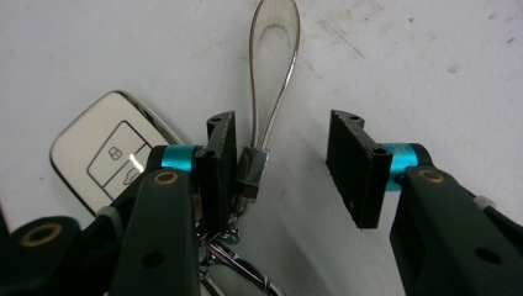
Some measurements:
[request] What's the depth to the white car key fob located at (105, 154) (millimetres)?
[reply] 107 mm
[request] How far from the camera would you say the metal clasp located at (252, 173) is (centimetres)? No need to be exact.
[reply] 9 cm
